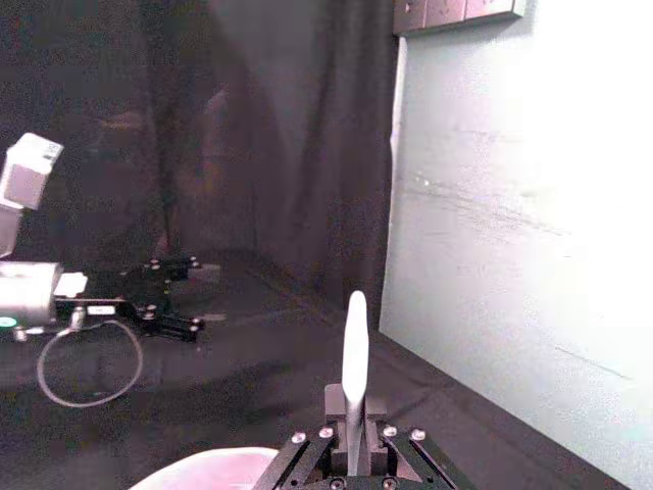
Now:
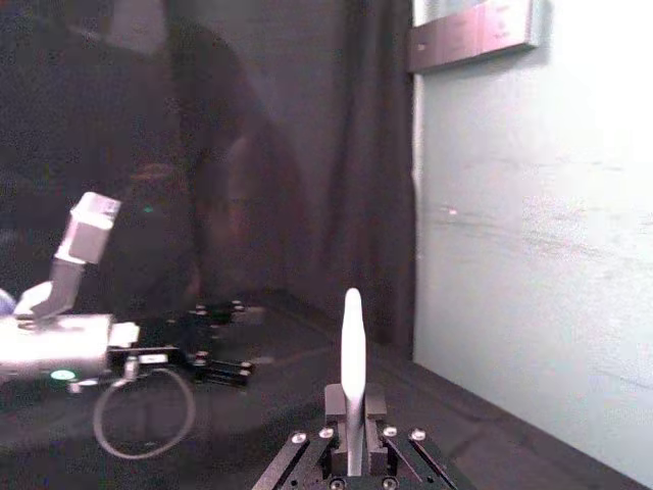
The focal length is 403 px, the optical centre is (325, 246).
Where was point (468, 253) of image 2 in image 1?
[438, 225]
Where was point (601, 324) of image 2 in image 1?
[556, 300]
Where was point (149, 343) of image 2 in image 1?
[98, 294]
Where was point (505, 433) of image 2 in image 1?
[448, 398]
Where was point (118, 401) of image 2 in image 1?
[68, 350]
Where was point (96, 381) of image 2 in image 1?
[41, 330]
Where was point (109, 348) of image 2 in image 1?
[54, 297]
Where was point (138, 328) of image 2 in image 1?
[86, 278]
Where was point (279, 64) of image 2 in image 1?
[258, 14]
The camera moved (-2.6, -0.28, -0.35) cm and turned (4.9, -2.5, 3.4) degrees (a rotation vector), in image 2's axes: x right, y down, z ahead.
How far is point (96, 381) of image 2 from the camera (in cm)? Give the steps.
In image 1: (41, 330)
Lens distortion: small
With the camera's turn undone = (41, 330) rotated by (-4.9, 2.5, -3.4) degrees = (67, 380)
Disparity in x = 67 - 96 = -29 px
Pixels from centre = 67 - 325 = -258 px
Depth = (focal length * move right - pixels from centre * move ahead) / disparity = (403 * (-2.6) - (-258) * (-0.35)) / (-29) = (-1047.8 - 90.3) / (-29) = -1138.1 / (-29) = 39.2 cm
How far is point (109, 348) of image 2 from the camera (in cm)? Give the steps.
In image 1: (54, 297)
Lens distortion: small
With the camera's turn undone = (54, 297) rotated by (-4.9, 2.5, -3.4) degrees = (79, 346)
Disparity in x = 79 - 109 = -30 px
Pixels from centre = 79 - 325 = -246 px
Depth = (focal length * move right - pixels from centre * move ahead) / disparity = (403 * (-2.6) - (-246) * (-0.35)) / (-30) = (-1047.8 - 86.1) / (-30) = -1133.9 / (-30) = 37.8 cm
